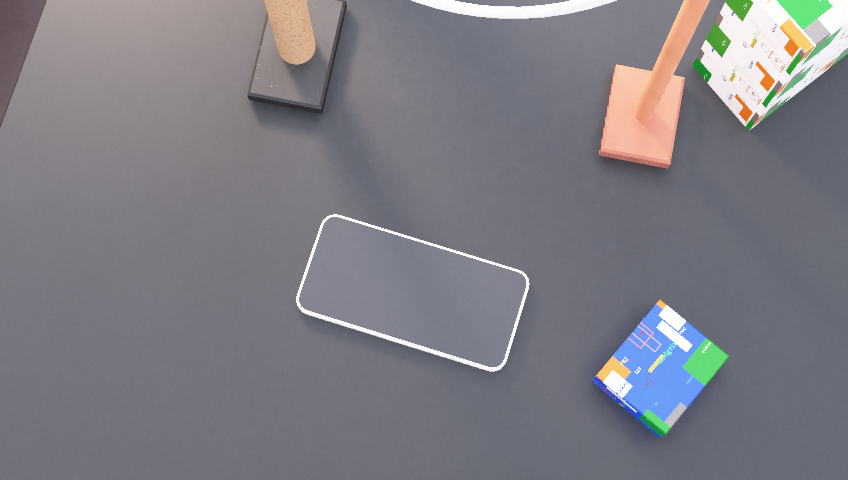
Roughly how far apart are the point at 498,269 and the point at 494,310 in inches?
1.18

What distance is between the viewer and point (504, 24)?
1.099 metres

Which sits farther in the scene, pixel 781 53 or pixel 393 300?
pixel 393 300

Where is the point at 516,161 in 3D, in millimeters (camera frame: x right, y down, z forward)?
(68, -58, 1075)

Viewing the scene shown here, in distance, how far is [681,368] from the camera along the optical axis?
101.2 cm

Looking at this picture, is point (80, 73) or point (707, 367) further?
point (80, 73)

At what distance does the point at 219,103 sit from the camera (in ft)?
3.561

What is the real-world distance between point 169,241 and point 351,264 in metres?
0.135

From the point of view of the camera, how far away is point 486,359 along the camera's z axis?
1.034 metres

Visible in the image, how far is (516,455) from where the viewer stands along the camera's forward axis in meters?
1.027

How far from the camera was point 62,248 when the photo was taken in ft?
3.481

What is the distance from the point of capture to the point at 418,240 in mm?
1054

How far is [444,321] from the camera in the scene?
1.040 m

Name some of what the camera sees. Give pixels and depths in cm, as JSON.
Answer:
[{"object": "phone", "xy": [413, 292], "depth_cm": 104.5}]

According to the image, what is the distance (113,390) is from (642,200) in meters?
0.406

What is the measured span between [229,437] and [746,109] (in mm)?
440

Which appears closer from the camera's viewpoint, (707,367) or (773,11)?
(773,11)

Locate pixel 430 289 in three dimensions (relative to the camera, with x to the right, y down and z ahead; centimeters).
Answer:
(0.5, 3.6, 104.5)
